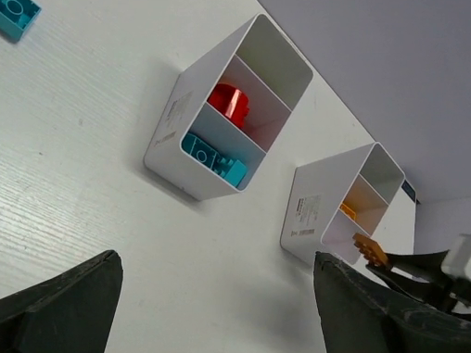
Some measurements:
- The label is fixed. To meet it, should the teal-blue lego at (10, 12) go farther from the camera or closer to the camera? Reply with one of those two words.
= farther
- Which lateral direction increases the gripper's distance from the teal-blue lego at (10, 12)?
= right
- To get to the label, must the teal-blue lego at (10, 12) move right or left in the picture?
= right
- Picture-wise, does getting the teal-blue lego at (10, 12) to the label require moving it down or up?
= down
